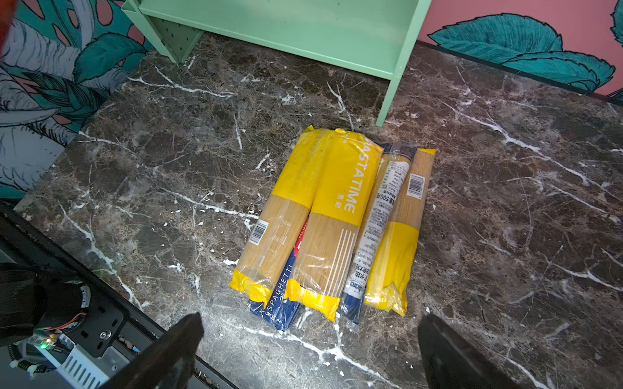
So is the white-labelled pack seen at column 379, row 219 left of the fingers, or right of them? right
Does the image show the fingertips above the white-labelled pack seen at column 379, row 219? no
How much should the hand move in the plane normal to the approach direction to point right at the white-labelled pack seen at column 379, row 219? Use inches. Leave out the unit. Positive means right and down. [4.3, 3.3]
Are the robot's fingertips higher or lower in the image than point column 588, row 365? higher
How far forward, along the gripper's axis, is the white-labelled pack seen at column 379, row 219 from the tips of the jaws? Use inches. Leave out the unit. 8.7
